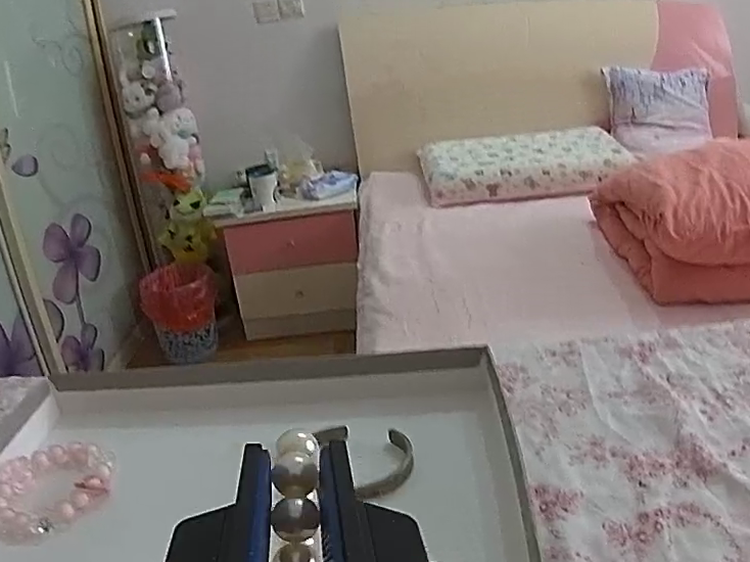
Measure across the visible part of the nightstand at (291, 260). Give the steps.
Actual span: about 46.5 cm
Edge pixels: (285, 200), (299, 335)
Span in the image = sqrt((299 - 285)^2 + (335 - 200)^2) = 136 px
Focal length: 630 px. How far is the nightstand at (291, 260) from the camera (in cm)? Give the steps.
Distance from the camera = focal length * actual span / span in the image = 630 * 46.5 / 136 = 215.4 cm
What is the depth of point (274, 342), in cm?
216.6
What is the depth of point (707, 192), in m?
0.997
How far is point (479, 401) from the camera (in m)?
0.388
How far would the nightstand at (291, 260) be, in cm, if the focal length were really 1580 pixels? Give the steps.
Distance from the camera = focal length * actual span / span in the image = 1580 * 46.5 / 136 = 540.2 cm
